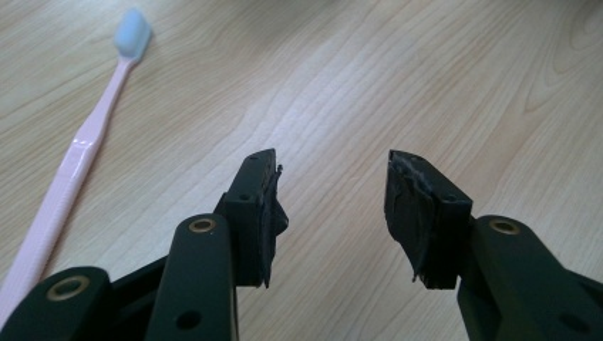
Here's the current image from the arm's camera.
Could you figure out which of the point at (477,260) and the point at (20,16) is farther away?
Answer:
point at (20,16)
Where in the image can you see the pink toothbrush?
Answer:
(78,152)
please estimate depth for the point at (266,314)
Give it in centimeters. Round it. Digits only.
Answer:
15
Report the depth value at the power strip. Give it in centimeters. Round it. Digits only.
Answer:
power strip not found
